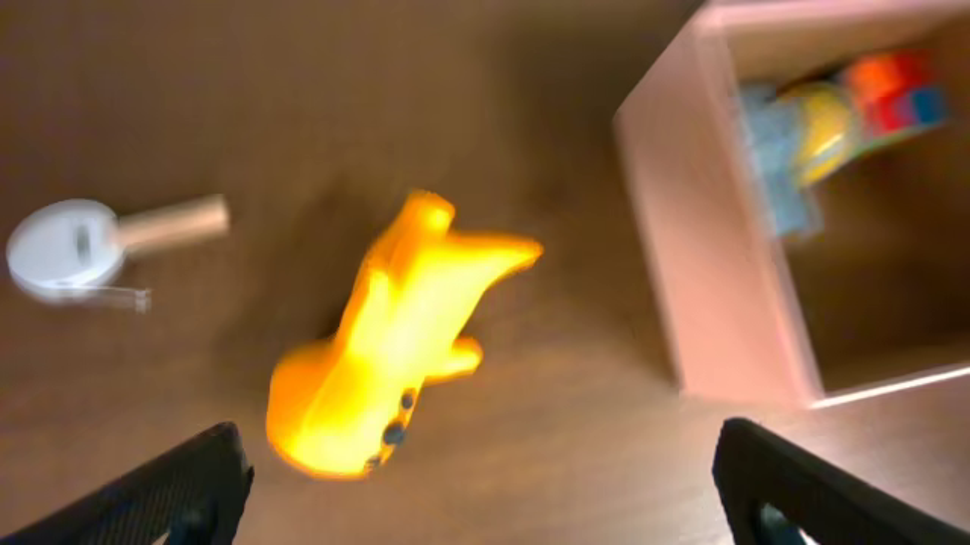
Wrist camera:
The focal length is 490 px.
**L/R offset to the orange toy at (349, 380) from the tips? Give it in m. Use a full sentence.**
Laterally, the orange toy at (349, 380) lies away from the gripper tips by 0.059 m to the left.

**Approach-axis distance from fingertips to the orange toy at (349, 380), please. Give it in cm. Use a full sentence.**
Along the tool axis, the orange toy at (349, 380) sits beyond the tool tip by 10.0 cm.

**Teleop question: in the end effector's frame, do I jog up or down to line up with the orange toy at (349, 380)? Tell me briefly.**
Go down.

